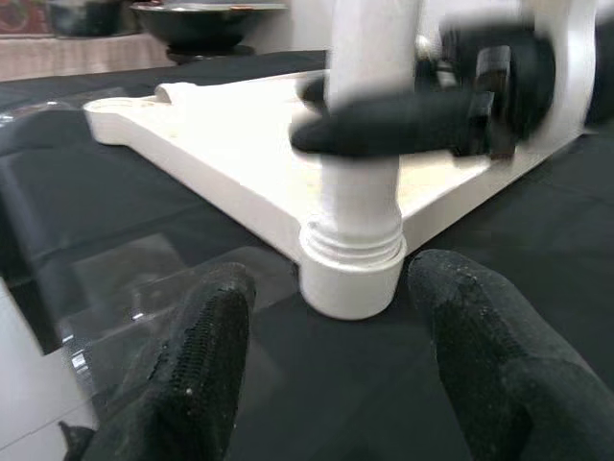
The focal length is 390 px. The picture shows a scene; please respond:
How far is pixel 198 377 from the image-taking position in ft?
0.209

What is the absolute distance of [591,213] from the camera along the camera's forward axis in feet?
1.042

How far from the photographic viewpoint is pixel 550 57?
0.146 meters

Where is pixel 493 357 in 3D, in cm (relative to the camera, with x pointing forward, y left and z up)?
(6.5, -3.0, -2.0)

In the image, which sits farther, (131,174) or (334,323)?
(131,174)

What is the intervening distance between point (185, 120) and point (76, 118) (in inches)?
5.49

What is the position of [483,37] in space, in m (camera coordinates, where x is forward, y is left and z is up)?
(0.157, -0.069, 0.079)

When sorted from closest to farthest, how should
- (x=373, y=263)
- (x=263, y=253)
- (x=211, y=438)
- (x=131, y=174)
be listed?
(x=211, y=438), (x=373, y=263), (x=263, y=253), (x=131, y=174)

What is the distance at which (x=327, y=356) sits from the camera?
0.187 metres

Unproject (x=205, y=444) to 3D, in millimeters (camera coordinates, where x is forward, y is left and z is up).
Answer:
(65, 17, -35)

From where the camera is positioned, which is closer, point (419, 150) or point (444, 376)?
point (444, 376)

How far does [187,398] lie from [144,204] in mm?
266

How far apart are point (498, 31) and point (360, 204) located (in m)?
0.089

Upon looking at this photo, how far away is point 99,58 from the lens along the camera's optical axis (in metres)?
1.024

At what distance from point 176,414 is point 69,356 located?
0.551 feet

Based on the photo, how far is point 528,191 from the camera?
1.134 ft

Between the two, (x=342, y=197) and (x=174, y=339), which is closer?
(x=174, y=339)

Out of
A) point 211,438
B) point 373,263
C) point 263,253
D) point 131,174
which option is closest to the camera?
point 211,438

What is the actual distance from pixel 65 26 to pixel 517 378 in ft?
4.048

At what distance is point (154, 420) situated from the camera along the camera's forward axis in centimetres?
5.8

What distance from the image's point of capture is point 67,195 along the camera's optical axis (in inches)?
12.12

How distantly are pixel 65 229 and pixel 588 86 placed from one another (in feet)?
0.997

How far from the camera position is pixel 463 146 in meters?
0.159
